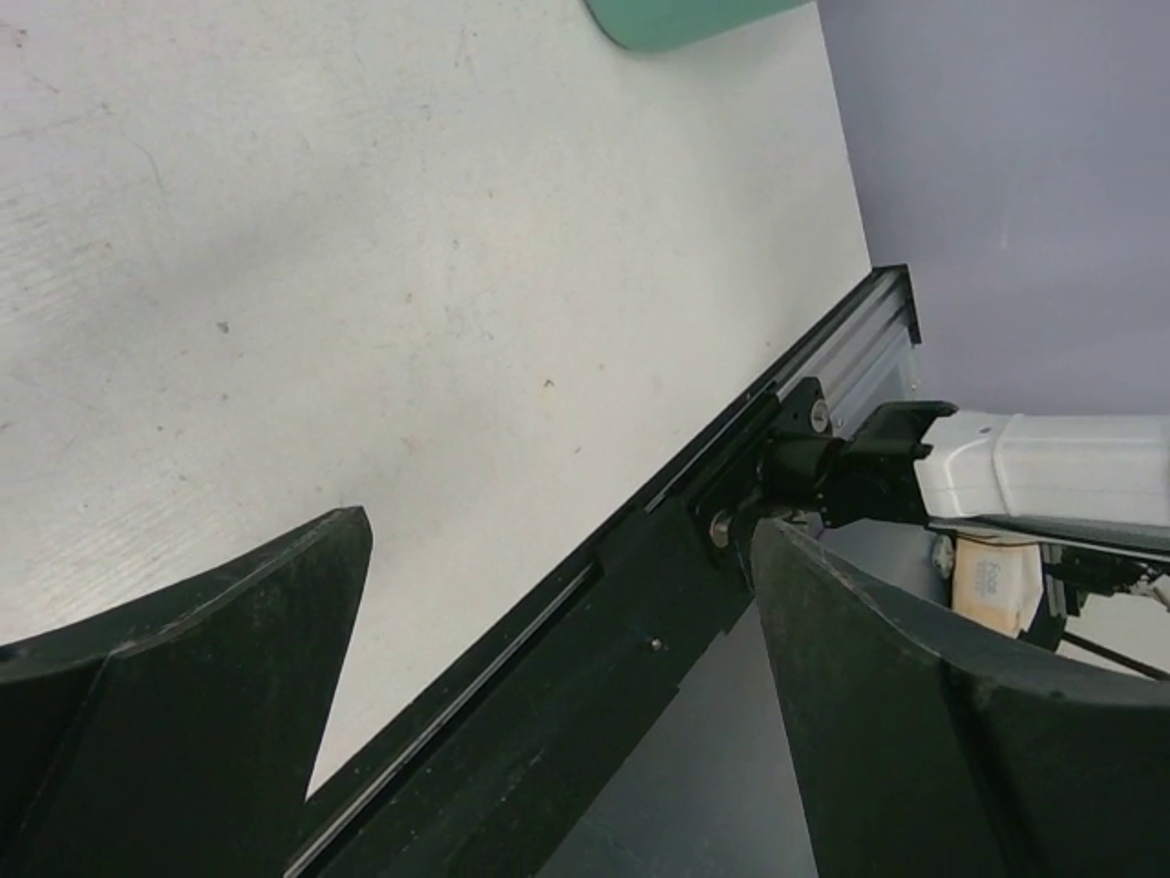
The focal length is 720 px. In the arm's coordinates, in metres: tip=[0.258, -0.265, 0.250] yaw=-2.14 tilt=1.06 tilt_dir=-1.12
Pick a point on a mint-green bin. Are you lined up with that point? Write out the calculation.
Mint-green bin: pixel (655, 28)
Where the gripper would land, going straight down: (220, 461)
Error right in the image ≈ 0.234 m
Error up in the image ≈ 0.256 m
Image right, in the arm's axes = (cos(yaw), sin(yaw)) = (cos(-2.14), sin(-2.14)) = (-0.539, -0.842)
Image up, in the arm's axes = (-sin(yaw), cos(yaw)) = (0.842, -0.539)
Move = error right × image right + error up × image up = 0.234 × (-0.539, -0.842) + 0.256 × (0.842, -0.539) = (0.089, -0.335) m
Target = tip + move = (0.258, -0.265) + (0.089, -0.335) = (0.347, -0.600) m
Distance to move = √(0.089² + (-0.335)²) = 0.347 m
Lined up (within 0.02 m)? 0.347 ≥ 0.02, so no
